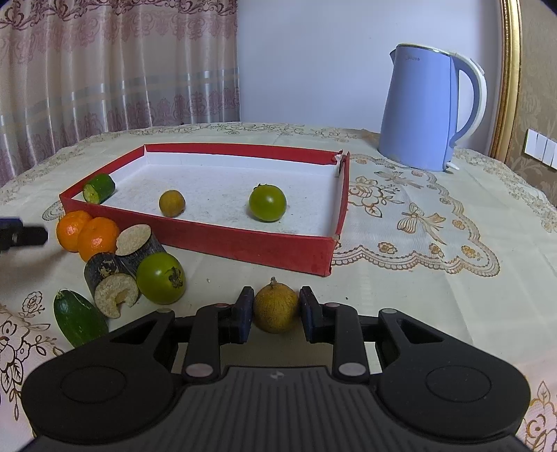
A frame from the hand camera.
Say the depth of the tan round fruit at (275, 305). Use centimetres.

12.9 cm

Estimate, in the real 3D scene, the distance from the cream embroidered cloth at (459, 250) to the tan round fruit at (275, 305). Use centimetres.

20.7 cm

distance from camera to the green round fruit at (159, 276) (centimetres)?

15.3 cm

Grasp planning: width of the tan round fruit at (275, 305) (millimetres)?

24 mm

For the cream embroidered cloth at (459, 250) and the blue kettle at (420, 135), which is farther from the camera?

the blue kettle

